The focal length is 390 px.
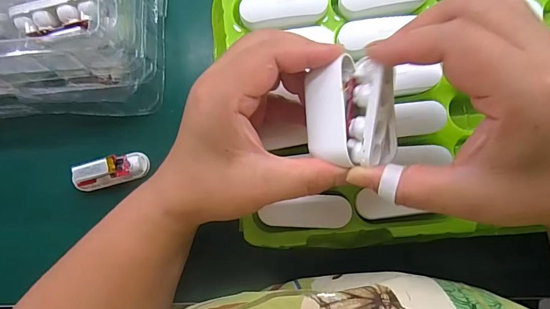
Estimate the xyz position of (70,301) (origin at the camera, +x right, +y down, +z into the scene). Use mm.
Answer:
(-131, 94, 246)

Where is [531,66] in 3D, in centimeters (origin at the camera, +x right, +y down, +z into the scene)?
(10.4, -3.6, 16.2)

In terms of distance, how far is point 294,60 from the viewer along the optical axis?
8.53 inches

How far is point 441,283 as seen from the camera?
0.230 metres

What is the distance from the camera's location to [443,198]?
0.650 ft

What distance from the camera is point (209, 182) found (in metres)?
0.221

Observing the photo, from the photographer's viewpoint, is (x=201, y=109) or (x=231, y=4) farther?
(x=231, y=4)

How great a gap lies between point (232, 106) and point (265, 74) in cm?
2.6

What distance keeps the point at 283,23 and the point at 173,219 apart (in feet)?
0.544

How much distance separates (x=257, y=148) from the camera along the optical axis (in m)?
0.222

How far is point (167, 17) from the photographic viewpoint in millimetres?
330

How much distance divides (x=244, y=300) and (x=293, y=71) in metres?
0.136

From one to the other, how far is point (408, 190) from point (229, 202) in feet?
0.321

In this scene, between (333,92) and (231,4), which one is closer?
(333,92)

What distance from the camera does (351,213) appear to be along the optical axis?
0.280 meters

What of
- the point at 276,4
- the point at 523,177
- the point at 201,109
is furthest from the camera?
the point at 276,4

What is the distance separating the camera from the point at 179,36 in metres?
0.355

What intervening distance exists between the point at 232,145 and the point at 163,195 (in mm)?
56

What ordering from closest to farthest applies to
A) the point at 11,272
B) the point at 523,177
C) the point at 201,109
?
the point at 523,177 < the point at 201,109 < the point at 11,272

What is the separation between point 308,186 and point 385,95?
0.219 ft

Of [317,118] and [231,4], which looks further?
[231,4]

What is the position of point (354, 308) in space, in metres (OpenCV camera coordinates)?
(0.042, 0.081, 0.207)

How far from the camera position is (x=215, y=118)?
21.0 cm
